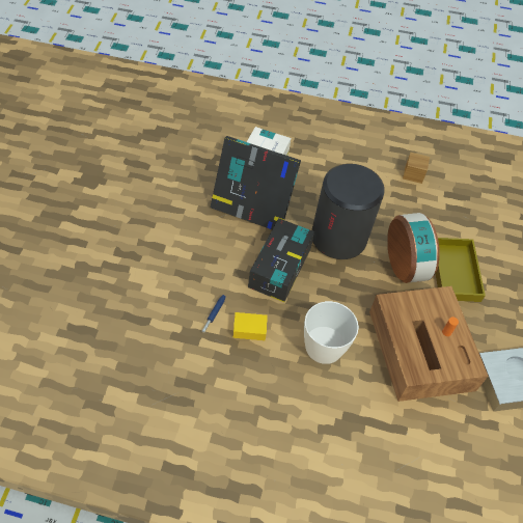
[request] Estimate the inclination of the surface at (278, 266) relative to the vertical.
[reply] 90 degrees.
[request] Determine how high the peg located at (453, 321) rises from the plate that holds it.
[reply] 1 inch.
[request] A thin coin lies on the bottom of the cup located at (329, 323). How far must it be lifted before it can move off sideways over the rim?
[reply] 2 inches.
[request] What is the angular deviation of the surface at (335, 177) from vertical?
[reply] 90 degrees.
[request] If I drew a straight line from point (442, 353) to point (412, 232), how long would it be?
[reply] 6 inches.
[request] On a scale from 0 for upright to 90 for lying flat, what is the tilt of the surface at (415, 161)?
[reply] 88 degrees.
